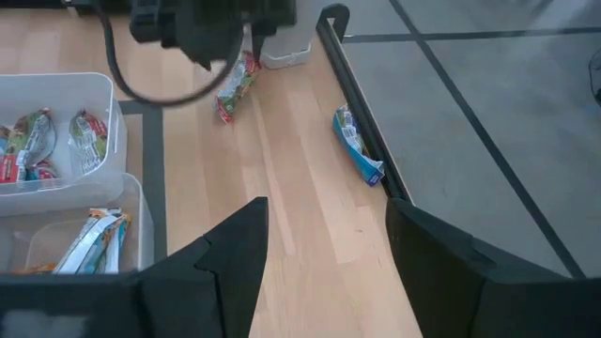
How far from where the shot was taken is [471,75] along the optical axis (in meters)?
1.924

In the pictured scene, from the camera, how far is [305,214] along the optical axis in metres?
0.398

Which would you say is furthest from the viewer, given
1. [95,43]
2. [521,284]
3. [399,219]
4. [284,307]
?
[95,43]

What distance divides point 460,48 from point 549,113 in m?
0.685

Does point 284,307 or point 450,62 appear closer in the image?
point 284,307

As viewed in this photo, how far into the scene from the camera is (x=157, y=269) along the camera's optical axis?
60 millimetres

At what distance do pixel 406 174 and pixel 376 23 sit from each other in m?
1.168

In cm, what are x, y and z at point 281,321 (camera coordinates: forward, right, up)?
(33.0, -2.0, -16.5)

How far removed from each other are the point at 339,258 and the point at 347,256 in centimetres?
1.1

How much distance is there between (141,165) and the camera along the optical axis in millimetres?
393

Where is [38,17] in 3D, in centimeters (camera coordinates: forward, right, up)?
(49.3, -42.5, 24.8)

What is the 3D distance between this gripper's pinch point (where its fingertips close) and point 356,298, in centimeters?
28.4

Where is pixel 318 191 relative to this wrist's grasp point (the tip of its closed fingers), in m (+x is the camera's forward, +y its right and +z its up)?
(0.308, 0.016, -0.011)

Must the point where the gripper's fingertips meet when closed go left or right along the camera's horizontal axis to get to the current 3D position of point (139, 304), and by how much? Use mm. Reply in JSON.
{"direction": "left", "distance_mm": 29}

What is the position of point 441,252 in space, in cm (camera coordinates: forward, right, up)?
(7.3, 3.4, -2.0)

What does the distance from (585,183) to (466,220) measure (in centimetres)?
83.7

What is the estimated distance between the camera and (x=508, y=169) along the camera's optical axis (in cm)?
158.3

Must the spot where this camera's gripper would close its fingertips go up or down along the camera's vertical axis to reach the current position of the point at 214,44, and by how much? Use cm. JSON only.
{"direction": "up", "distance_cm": 13.6}

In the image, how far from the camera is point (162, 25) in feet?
1.070

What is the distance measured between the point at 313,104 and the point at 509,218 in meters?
1.396

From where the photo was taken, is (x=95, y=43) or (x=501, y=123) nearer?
(x=95, y=43)

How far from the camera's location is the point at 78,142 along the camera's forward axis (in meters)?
0.376

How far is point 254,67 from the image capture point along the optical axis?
0.489 metres

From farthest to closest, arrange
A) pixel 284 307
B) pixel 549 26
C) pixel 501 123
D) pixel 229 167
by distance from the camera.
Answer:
pixel 549 26 → pixel 501 123 → pixel 229 167 → pixel 284 307

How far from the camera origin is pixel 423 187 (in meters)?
1.433

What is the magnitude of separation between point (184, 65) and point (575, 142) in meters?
2.227

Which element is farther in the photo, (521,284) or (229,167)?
(229,167)
